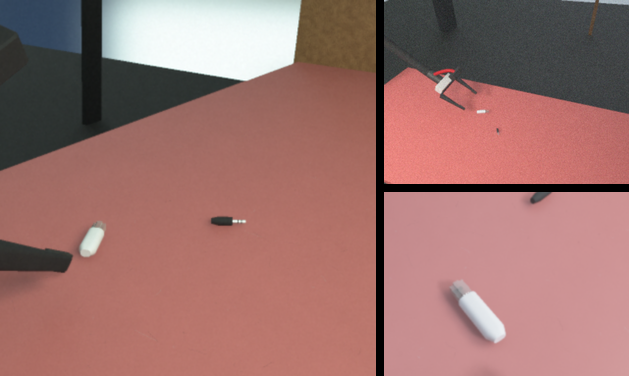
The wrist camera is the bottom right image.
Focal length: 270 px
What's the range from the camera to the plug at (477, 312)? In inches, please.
approximately 7.4in
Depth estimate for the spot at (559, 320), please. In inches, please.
approximately 7.9in
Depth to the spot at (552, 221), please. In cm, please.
approximately 25.9cm
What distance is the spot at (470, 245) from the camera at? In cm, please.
approximately 24.2cm
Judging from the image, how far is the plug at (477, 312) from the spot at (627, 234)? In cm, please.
approximately 13.8cm
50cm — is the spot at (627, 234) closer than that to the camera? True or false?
true
